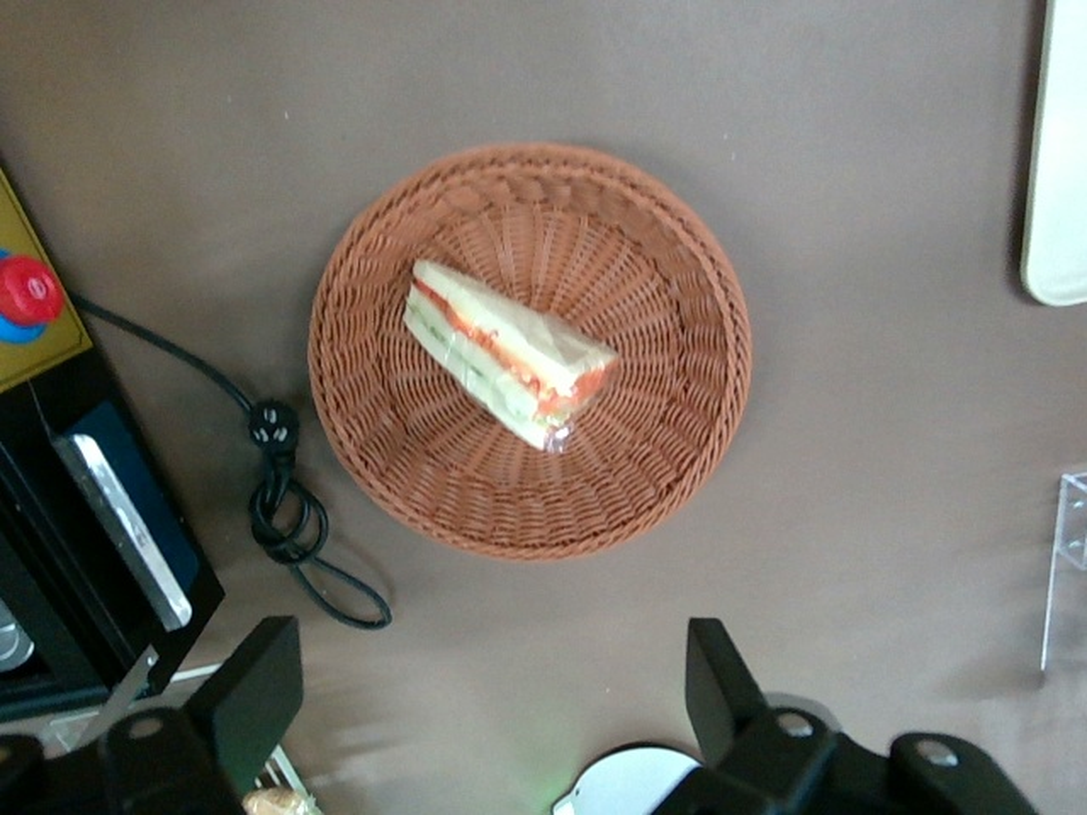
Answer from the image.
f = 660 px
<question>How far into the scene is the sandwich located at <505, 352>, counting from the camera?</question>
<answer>386 mm</answer>
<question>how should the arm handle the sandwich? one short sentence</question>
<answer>Grip it lightly across its sides so the soft bread doesn't get crushed.</answer>
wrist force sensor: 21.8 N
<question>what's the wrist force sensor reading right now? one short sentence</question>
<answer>The wrist force sensor reads 21.8 N.</answer>
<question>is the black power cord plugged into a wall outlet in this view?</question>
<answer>No, it's looped on the surface.</answer>
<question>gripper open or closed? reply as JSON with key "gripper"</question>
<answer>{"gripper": "open"}</answer>
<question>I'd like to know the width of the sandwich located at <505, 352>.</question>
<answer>63 mm</answer>
